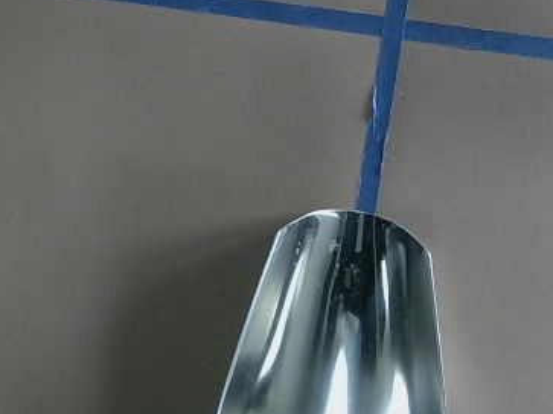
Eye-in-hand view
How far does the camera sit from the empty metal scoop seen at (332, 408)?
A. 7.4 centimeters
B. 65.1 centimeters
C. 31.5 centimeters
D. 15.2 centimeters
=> C
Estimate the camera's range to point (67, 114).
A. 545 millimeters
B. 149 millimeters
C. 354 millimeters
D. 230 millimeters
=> C
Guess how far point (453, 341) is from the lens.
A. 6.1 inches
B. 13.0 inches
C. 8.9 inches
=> B
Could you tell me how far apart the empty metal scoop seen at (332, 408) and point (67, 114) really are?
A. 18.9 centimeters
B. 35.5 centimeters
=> A
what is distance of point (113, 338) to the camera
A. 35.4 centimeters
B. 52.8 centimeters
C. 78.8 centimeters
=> A
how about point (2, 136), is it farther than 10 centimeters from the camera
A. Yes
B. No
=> A
